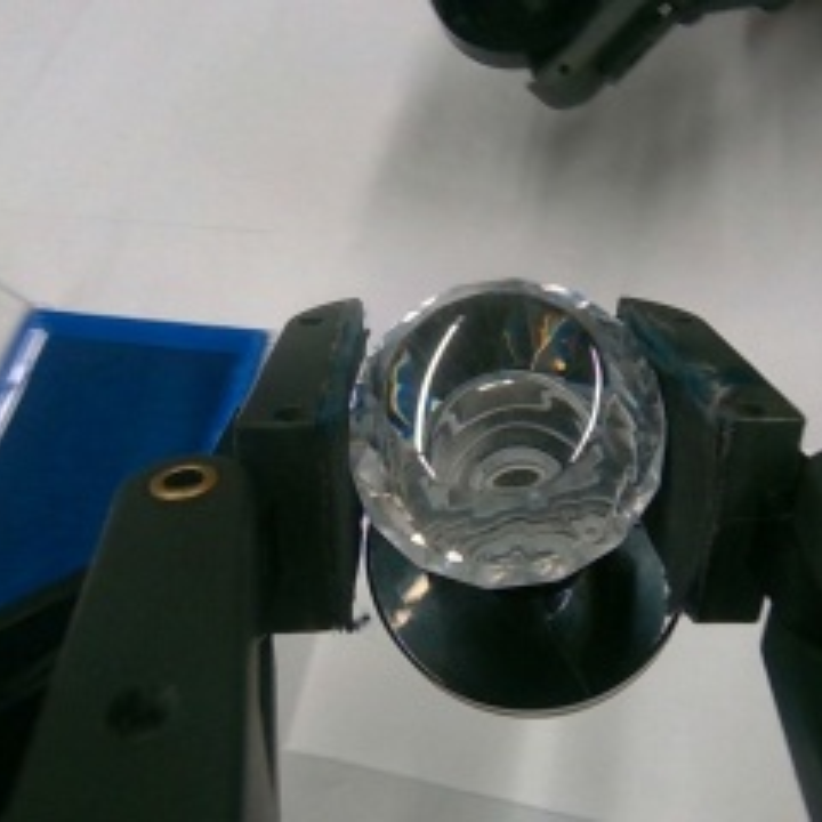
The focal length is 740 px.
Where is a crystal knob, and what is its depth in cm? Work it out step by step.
Pixel: (505, 405)
Endpoints: (506, 282), (506, 583)
Size in pixels = 583 − 282 = 301 px
Actual size ≈ 4.1 cm
Distance from the camera = focal length × actual size ÷ size in pixels = 740 × 4.1 ÷ 301 = 10.1 cm
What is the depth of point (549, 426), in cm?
10.2
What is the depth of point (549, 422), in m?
0.102
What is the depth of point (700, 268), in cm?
23.9
